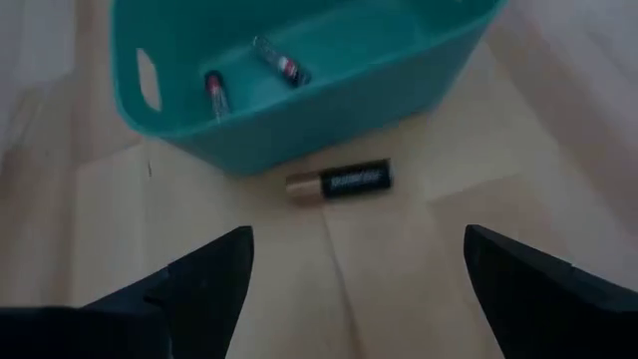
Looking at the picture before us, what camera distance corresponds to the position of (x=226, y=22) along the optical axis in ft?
0.608

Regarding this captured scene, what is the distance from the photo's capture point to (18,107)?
21.8 centimetres

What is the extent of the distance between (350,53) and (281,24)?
0.047m

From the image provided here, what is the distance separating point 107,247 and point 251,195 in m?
0.081

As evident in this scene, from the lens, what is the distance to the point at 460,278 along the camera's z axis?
0.136 m

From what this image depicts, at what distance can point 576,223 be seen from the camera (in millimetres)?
136

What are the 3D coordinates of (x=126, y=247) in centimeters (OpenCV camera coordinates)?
(-10.1, 3.4, 16.6)

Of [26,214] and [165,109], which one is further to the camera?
[26,214]

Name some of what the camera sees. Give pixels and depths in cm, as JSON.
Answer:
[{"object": "thicker black-and-copper battery", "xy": [339, 181], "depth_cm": 15.0}]

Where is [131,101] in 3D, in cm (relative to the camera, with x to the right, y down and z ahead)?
(-7.5, -3.2, 12.7)

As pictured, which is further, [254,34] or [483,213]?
[254,34]

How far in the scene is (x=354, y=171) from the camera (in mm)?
150

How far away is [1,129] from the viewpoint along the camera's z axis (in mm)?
213

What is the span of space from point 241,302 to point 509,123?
14.5cm

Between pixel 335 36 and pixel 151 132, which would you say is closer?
pixel 151 132

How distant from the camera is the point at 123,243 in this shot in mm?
167

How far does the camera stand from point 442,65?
0.415ft

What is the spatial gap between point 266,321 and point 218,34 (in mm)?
158
